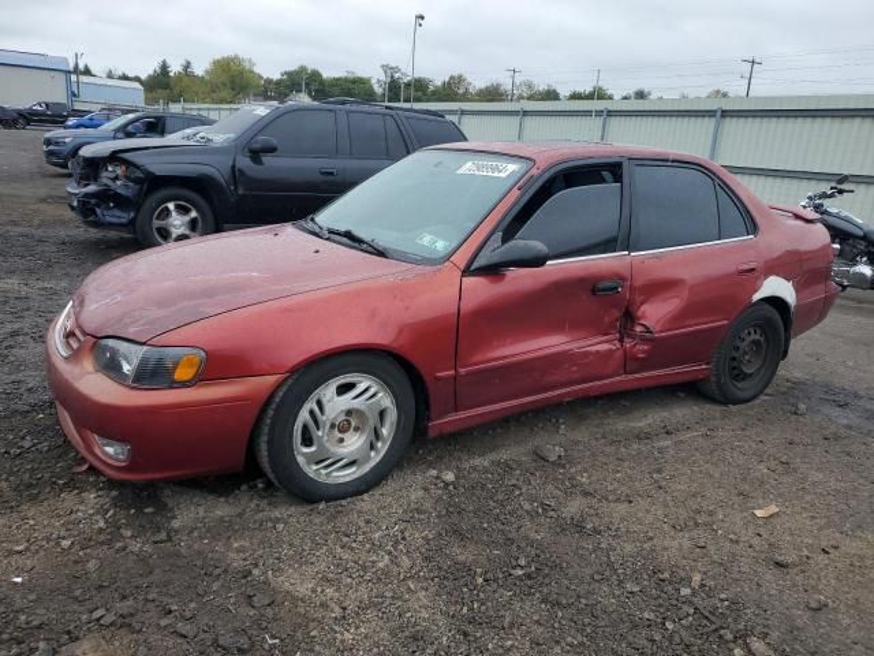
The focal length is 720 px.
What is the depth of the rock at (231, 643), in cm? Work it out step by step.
Edge pixels: (216, 642), (250, 643)
Real size ≈ 10.7 cm
Size in pixels = √((250 - 216)² + (643 - 642)²) = 34 px
Distance = focal length · real size / size in pixels = 720 · 10.7 / 34 = 226.6 cm
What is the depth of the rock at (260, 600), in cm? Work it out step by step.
Edge pixels: (249, 601), (274, 599)
Real size ≈ 8.5 cm
Size in pixels = √((274 - 249)² + (601 - 599)²) = 25 px
Distance = focal length · real size / size in pixels = 720 · 8.5 / 25 = 244.8 cm
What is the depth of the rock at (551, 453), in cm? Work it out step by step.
Edge pixels: (533, 450), (564, 454)
Real size ≈ 15.9 cm
Size in pixels = √((564 - 533)² + (454 - 450)²) = 31 px
Distance = focal length · real size / size in pixels = 720 · 15.9 / 31 = 369.3 cm
